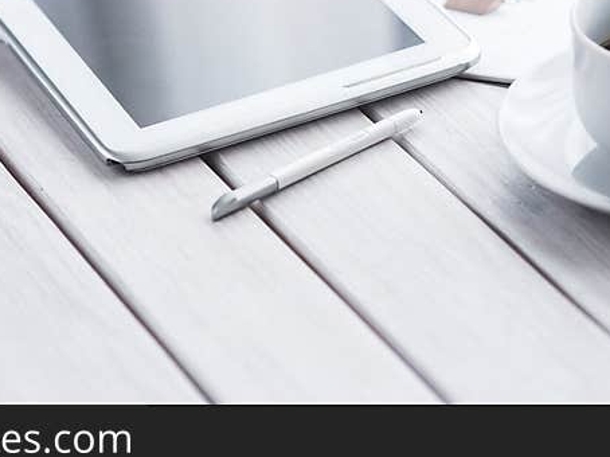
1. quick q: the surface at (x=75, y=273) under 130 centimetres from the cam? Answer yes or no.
Yes.
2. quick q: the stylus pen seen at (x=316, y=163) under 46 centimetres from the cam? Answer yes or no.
No.
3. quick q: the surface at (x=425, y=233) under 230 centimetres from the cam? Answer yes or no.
Yes.
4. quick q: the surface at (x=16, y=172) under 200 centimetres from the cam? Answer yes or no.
Yes.
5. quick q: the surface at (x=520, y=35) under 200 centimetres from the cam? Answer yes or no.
Yes.
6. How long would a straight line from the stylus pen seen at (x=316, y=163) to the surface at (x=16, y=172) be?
124 millimetres.
